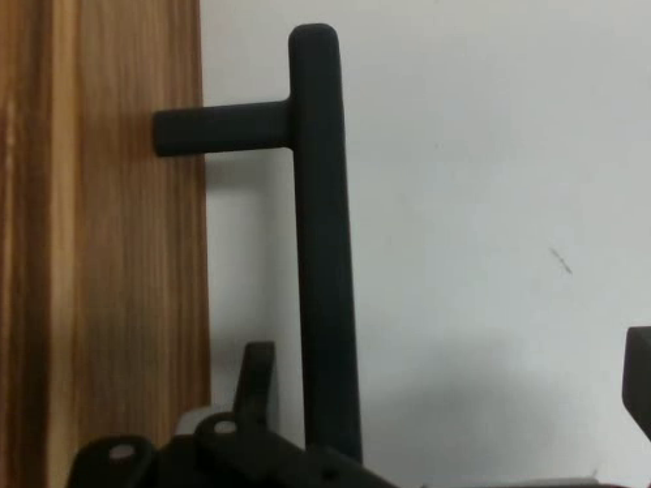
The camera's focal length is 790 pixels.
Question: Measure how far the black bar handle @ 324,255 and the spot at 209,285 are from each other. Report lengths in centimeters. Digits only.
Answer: 8.8

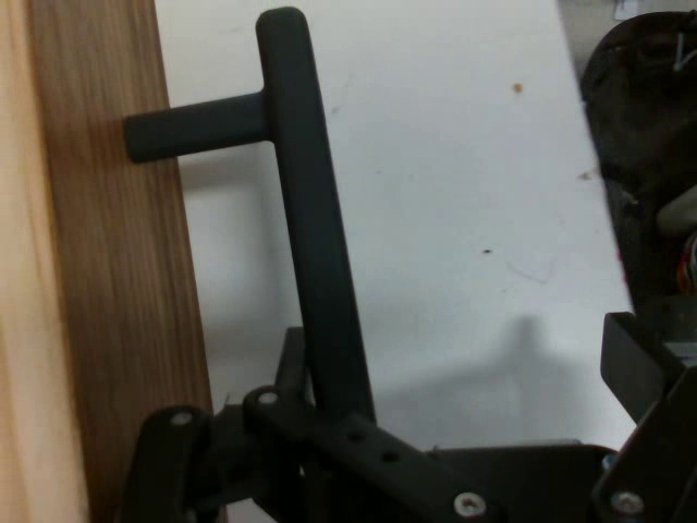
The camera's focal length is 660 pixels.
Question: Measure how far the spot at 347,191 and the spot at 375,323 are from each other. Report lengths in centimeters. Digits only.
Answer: 5.0

